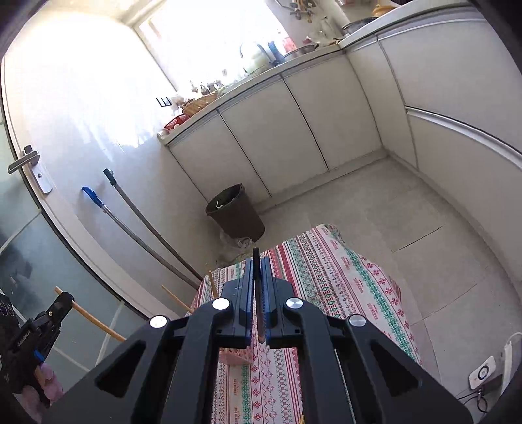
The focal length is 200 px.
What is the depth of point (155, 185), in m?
0.945
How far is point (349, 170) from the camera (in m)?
1.162
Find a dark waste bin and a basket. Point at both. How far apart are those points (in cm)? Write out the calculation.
Dark waste bin: pixel (231, 208), depth ≈ 103.6 cm
Basket: pixel (191, 108), depth ≈ 109.4 cm
Offset across the image ≈ 70.0 cm
Depth offset = 109.4 - 103.6 = 5.8 cm
Straight-line distance = √(offset across the image² + depth offset²) = √(70.0² + 5.8²) = 70.2 cm
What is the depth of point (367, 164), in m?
1.135
